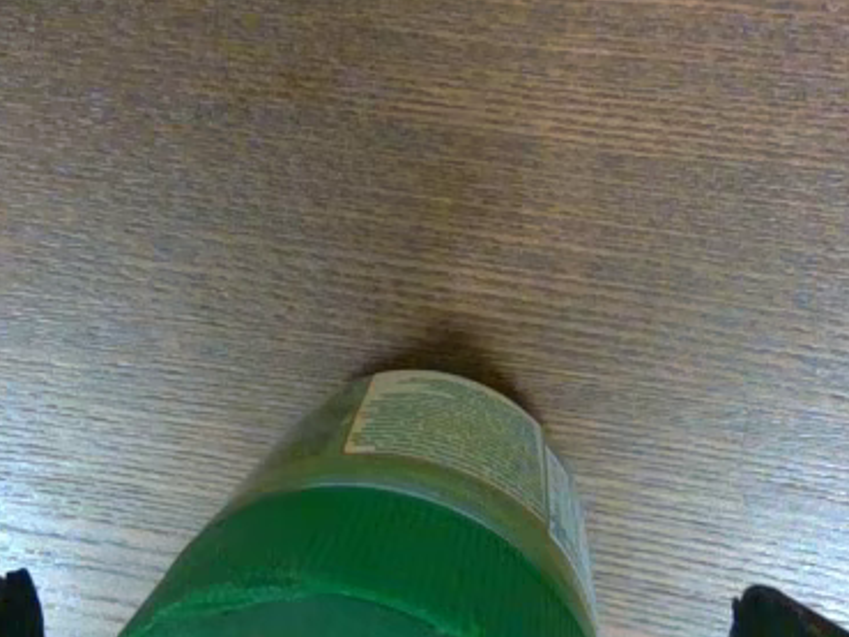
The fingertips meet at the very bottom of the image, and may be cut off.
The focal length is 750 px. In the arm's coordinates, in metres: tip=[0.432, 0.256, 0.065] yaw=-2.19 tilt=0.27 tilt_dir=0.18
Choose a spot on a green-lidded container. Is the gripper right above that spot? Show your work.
Green-lidded container: at (357, 633)
Where the gripper would land: (366, 625)
Error right in the image ~ 0.002 m
Error up in the image ~ 0.009 m
Image right, in the arm's axes = (cos(yaw), sin(yaw)) = (cos(-2.19), sin(-2.19)) = (-0.580, -0.814)
Image up, in the arm's axes = (-sin(yaw), cos(yaw)) = (0.814, -0.580)
Move = error right * image right + error up * image up = 0.002 * (-0.580, -0.814) + 0.009 * (0.814, -0.580) = (0.006, -0.007) m
New position = tip + move = (0.432, 0.256) + (0.006, -0.007) = (0.438, 0.249) m
Distance to move = sqrt(0.006**2 + (-0.007)**2) = 0.009 m
Lined up (within 0.02 m)? 0.009 < 0.02, so yes
